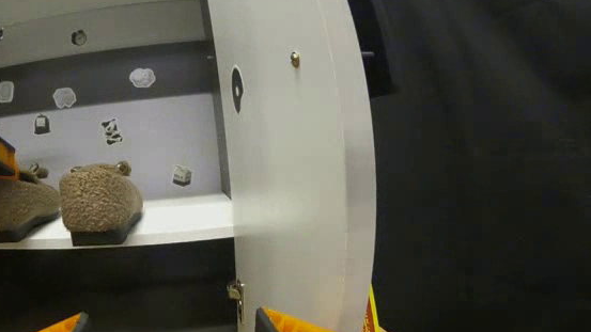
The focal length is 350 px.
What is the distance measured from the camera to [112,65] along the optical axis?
563 mm

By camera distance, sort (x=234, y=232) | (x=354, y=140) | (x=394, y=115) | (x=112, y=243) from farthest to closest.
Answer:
(x=394, y=115), (x=234, y=232), (x=112, y=243), (x=354, y=140)

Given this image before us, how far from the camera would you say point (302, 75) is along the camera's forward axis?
0.150 meters

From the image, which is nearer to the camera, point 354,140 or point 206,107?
point 354,140

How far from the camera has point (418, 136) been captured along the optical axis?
3.130ft

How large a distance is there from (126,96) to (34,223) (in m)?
0.358

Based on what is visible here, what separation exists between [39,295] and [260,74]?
60.1 cm

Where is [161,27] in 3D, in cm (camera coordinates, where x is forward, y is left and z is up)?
(59.1, 24.7, 32.0)

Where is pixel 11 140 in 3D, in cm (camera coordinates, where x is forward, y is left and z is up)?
(49.4, 54.8, 5.6)

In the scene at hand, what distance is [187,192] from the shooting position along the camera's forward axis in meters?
0.643

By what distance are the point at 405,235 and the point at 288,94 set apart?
93.0 centimetres

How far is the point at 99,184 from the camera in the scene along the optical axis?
27.4 cm

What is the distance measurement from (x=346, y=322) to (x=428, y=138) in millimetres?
892

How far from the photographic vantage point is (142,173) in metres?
0.606

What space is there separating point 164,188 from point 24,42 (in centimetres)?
46.5

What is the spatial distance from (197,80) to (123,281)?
48.0 cm

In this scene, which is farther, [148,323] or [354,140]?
[148,323]

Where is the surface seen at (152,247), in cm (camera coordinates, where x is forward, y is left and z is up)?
(59.3, 26.4, -18.1)

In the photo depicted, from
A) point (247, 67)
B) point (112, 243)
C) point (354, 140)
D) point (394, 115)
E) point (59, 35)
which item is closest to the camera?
point (354, 140)

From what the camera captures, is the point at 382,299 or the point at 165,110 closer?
the point at 165,110

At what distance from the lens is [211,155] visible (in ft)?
2.140

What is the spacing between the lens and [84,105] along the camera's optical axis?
0.550 m

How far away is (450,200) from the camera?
2.923ft
